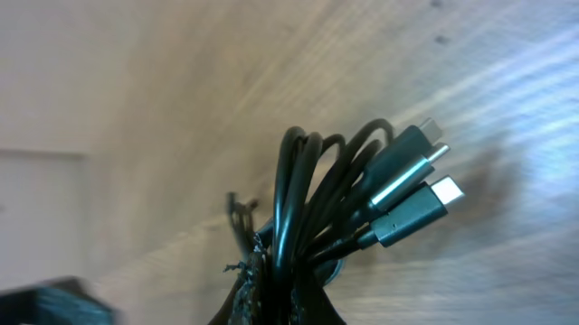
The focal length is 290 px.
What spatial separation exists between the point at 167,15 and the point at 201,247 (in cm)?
38.9

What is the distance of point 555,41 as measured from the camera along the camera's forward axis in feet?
0.46

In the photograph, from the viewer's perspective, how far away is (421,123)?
0.19 metres

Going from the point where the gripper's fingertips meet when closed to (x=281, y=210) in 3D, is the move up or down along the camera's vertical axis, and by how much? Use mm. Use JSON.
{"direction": "up", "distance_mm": 21}

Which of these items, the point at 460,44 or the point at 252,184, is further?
the point at 252,184

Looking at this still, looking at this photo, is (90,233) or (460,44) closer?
(460,44)

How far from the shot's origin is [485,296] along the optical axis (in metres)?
0.16

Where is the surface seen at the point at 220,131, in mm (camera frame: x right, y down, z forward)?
(-82, -37, 362)

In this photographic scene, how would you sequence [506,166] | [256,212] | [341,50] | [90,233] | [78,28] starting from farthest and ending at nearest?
[90,233]
[78,28]
[256,212]
[341,50]
[506,166]

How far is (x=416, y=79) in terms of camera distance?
0.19 m

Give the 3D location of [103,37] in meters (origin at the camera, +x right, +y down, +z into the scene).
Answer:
(-0.327, -0.221, 0.520)

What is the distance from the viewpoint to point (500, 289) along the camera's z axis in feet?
0.51

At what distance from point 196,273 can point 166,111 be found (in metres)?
0.26

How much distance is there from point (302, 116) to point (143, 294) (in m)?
0.51

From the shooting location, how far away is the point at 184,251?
0.43 meters

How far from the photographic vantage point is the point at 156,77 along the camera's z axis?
20.68 inches

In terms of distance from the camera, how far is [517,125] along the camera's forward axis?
151mm

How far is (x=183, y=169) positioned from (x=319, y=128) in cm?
26.6

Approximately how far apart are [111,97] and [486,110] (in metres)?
0.74

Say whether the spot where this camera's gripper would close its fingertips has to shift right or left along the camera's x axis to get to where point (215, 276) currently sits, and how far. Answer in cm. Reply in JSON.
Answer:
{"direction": "left", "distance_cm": 8.9}

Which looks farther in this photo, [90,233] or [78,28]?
[90,233]

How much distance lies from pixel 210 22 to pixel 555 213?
0.40 m

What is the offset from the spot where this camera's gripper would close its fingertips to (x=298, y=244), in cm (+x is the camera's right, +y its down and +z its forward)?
(0.4, -1.0, -0.8)

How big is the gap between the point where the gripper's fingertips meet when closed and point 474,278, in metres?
0.13

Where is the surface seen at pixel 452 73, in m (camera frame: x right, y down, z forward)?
(0.099, -0.052, 0.174)

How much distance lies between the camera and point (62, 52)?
527mm

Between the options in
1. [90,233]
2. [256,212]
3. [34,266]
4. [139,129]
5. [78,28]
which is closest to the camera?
[256,212]
